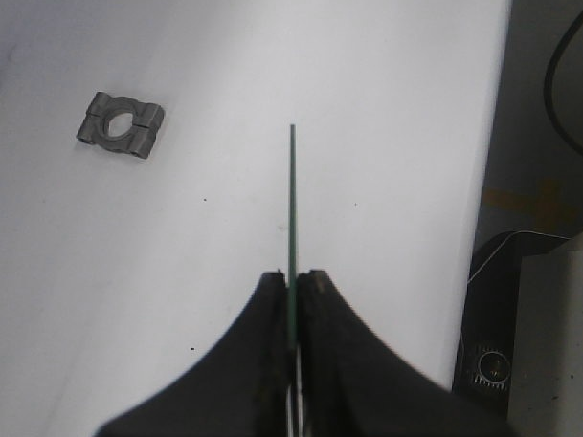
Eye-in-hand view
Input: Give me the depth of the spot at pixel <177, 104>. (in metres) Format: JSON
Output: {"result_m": 0.322}
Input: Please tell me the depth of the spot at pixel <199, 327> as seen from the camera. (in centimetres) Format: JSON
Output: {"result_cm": 27.5}
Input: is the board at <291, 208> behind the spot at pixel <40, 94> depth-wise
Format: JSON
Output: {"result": false}
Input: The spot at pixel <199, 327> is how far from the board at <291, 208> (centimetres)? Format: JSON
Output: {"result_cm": 8.7}
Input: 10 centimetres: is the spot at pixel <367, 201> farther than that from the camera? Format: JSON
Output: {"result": true}
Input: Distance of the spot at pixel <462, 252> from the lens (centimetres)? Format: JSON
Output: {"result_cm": 26.9}
